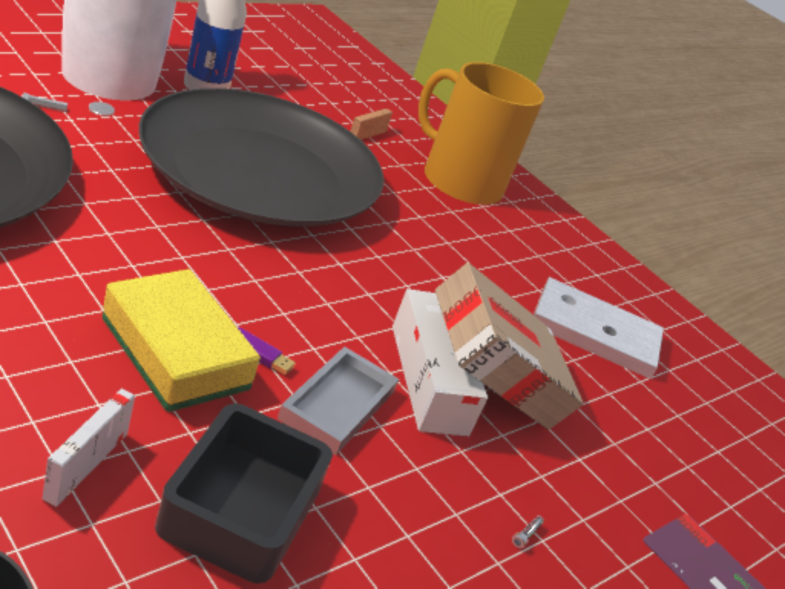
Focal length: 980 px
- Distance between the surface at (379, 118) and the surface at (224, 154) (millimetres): 189 mm
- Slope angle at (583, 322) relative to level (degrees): 0 degrees
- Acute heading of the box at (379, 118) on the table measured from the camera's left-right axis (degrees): 52 degrees
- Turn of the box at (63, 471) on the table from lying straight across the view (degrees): 69 degrees
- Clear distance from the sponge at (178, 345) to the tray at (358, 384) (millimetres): 28 mm
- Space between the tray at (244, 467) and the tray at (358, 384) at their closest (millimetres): 27 mm
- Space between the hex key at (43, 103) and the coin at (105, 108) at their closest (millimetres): 19 mm
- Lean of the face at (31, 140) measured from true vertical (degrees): 63 degrees
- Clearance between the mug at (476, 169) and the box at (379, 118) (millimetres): 32 mm
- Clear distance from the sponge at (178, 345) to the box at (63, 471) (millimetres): 32 mm
